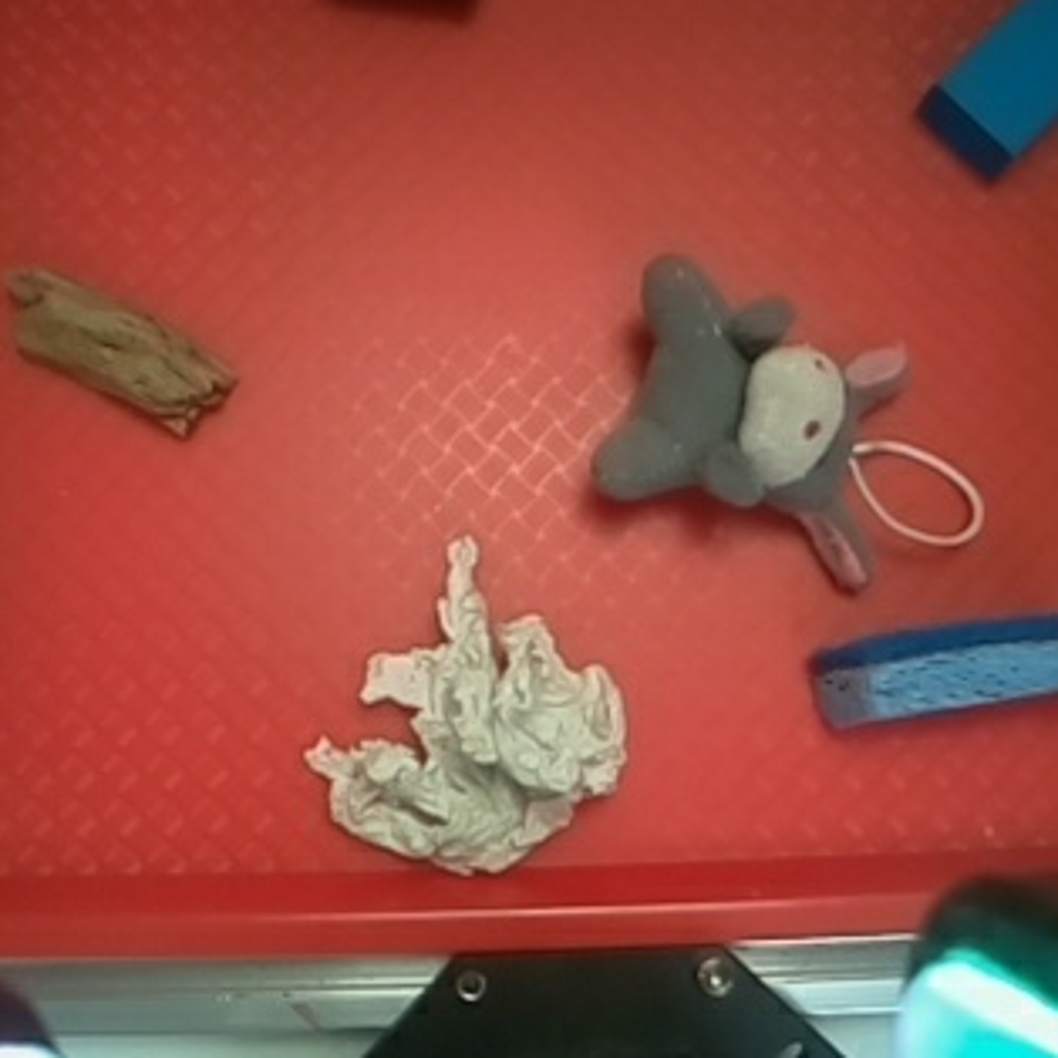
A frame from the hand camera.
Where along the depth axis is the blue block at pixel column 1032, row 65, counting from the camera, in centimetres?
28.8 centimetres
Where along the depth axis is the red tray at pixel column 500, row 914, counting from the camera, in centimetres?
26.4 centimetres
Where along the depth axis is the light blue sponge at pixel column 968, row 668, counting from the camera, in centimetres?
26.7 centimetres
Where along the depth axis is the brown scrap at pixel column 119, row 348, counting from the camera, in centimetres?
27.6 centimetres
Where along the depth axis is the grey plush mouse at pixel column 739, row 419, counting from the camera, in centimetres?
25.5 centimetres
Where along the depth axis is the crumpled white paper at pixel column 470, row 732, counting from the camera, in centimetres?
26.7 centimetres
